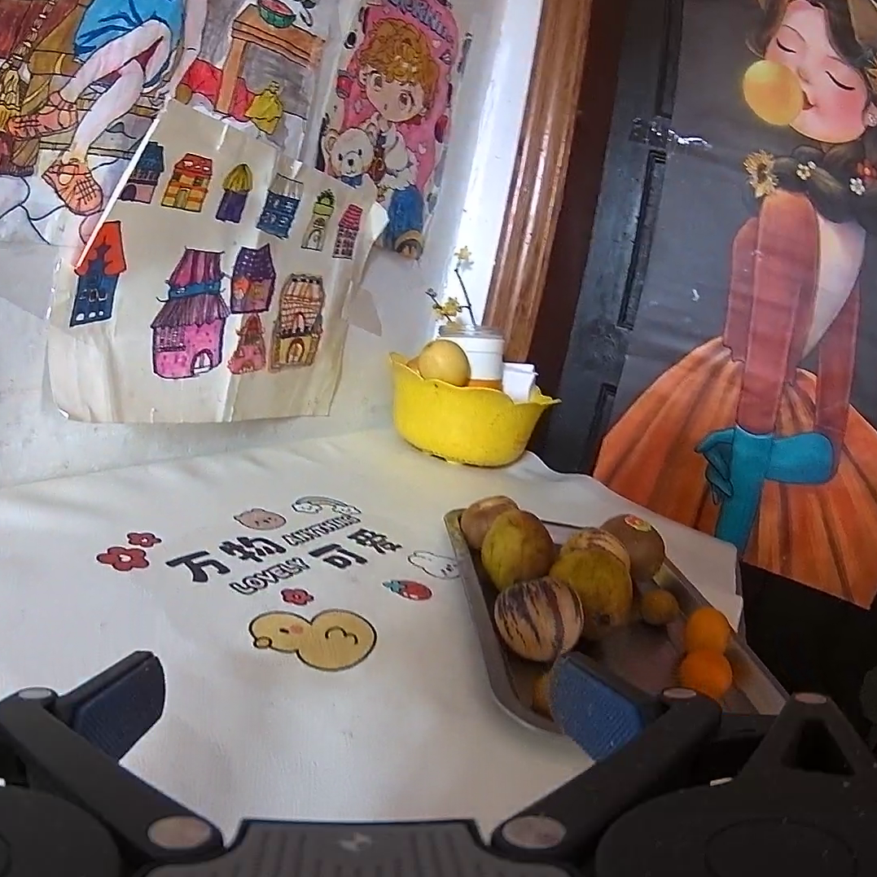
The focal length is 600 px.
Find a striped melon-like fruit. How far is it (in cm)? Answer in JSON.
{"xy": [538, 616], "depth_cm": 30.9}
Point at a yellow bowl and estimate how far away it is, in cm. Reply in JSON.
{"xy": [466, 426], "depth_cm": 66.6}
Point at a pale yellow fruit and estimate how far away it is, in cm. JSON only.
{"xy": [443, 359], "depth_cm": 63.7}
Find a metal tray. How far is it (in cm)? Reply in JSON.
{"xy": [642, 653], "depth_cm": 35.2}
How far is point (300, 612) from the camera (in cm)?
33.4
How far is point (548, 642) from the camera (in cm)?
30.9
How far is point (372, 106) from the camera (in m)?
0.556
